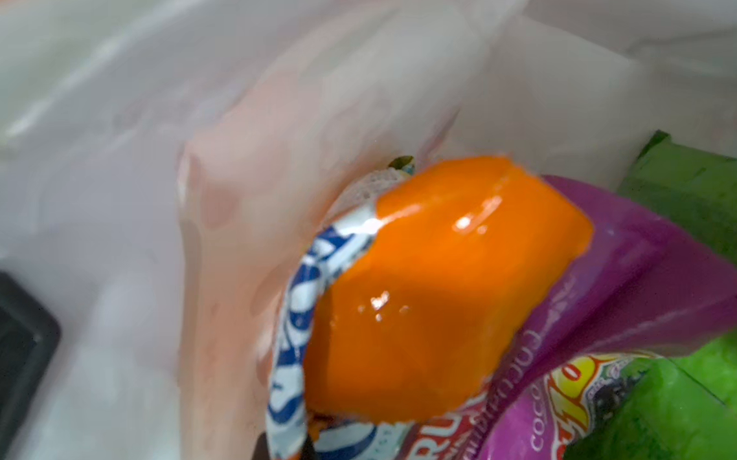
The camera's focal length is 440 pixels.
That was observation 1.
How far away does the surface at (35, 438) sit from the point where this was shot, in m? I'd estimate 0.063 meters.
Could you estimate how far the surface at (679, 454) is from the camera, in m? Around 0.171 meters.
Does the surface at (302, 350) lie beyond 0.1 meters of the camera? no
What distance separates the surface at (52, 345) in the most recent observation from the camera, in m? That's 0.061 meters.
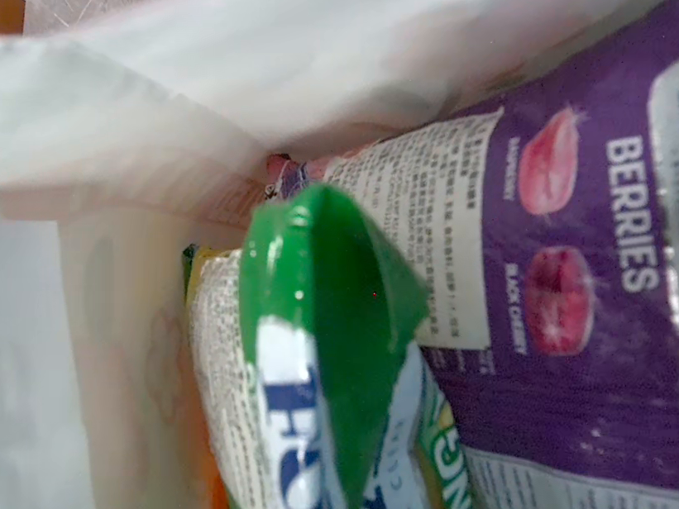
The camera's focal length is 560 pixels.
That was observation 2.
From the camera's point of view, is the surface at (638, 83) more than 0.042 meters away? yes
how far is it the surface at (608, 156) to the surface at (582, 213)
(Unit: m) That's roughly 0.009 meters.
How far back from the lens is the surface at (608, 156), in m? The camera is 0.087 meters from the surface at (608, 156).
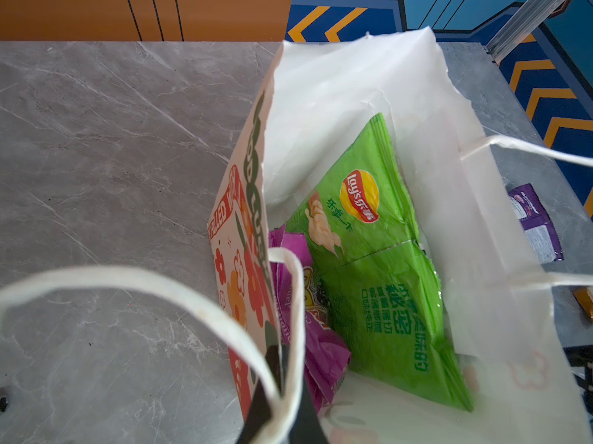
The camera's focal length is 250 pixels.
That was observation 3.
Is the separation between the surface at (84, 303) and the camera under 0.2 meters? no
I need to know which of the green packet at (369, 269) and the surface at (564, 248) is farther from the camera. the surface at (564, 248)
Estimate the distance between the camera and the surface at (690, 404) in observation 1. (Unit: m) Close to 0.173 meters.
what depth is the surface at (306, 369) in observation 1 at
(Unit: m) The depth is 0.086 meters.
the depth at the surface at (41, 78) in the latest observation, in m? The camera is 0.354 meters from the surface at (41, 78) in the latest observation.
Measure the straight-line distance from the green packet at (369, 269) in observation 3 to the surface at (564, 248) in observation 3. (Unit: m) Somewhere around 0.525 meters.
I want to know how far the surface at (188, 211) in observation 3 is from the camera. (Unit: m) Roughly 0.347 meters from the viewpoint.
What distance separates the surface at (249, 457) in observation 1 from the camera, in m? Estimated at 0.124 meters.
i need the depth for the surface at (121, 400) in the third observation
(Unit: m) 0.266 meters from the camera.
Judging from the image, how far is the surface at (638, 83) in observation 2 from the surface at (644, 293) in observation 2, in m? I'd say 0.030 meters.
